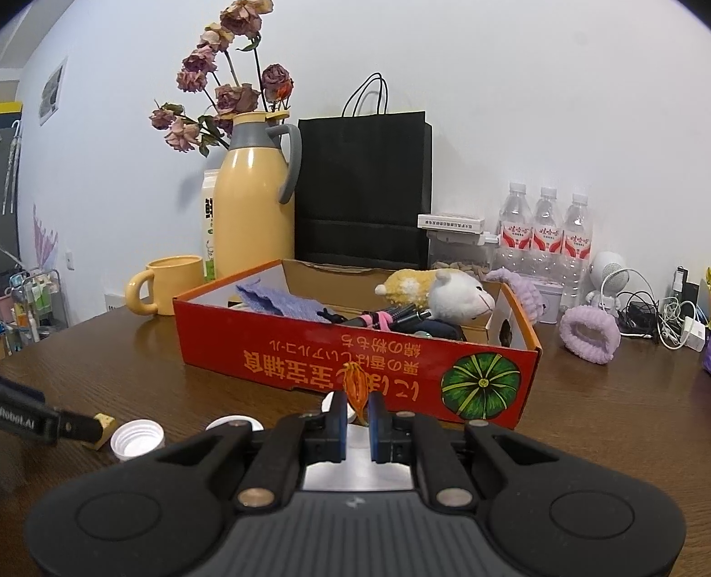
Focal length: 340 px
The estimated depth of the spot at (209, 323) from the camera is 29 cm.
The estimated depth of the spot at (193, 391) from the camera is 27 cm.
The estimated depth of the spot at (614, 483) from the camera is 4 cm.
The estimated depth of the spot at (477, 80) from the camera is 55 cm.
The estimated depth of the spot at (529, 458) from the camera is 7 cm.
